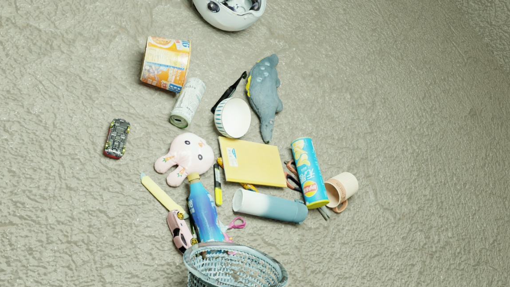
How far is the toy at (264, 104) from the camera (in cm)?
129.4
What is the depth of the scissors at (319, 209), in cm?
125.1
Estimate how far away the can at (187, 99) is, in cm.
113.5
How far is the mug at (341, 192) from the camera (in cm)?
128.4
